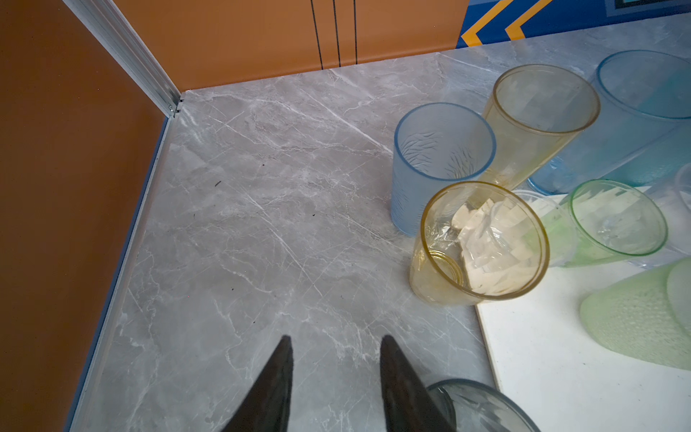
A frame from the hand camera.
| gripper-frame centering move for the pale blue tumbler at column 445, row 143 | 11.8cm to the right; 3.3cm up |
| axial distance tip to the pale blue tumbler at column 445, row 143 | 19.8cm |
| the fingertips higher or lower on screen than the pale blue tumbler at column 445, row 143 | lower |
